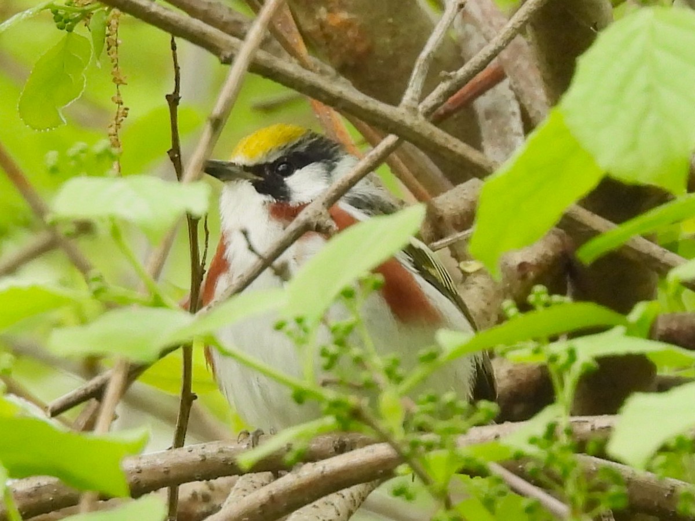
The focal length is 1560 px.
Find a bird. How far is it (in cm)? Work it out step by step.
Position in the image: (386, 311)
Edge pixels: (230, 159), (465, 399)
Size in pixels = sqrt((465 - 230)^2 + (399 - 159)^2) = 336 px
Physical size ≈ 6.6 cm
Distance from the camera = focal length * physical size / size in pixels = 1560 * 6.6 / 336 = 30.6 cm
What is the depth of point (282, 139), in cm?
34.1
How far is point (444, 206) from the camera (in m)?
0.335
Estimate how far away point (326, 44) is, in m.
0.354
